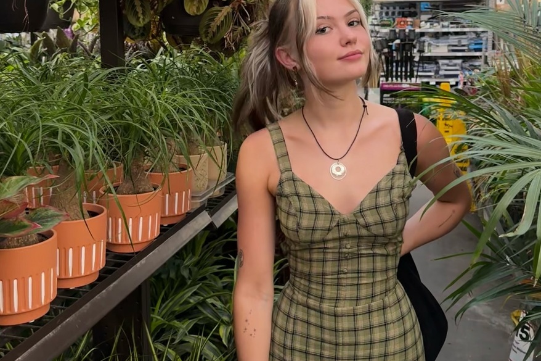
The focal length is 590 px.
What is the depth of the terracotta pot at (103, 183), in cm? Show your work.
Endpoints: (84, 198), (123, 165)
True size ≈ 10.0 cm
Apparent size = √((123 − 84)² + (198 − 165)²) = 51 px
Depth = focal length × true size ÷ apparent size = 590 × 10.0 ÷ 51 = 115.7 cm
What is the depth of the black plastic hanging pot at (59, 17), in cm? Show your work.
Endpoints: (40, 30), (70, 1)
True size ≈ 18.1 cm
Apparent size = √((70 − 40)² + (30 − 1)²) = 42 px
Depth = focal length × true size ÷ apparent size = 590 × 18.1 ÷ 42 = 254.3 cm
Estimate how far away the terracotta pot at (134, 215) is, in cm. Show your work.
Endpoints: (130, 194), (130, 253)
True size ≈ 12.1 cm
Apparent size = 253 − 194 = 59 px
Depth = focal length × true size ÷ apparent size = 590 × 12.1 ÷ 59 = 121.0 cm
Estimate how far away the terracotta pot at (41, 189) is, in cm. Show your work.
Endpoints: (42, 166), (42, 205)
True size ≈ 7.6 cm
Apparent size = 205 − 166 = 39 px
Depth = focal length × true size ÷ apparent size = 590 × 7.6 ÷ 39 = 115.0 cm
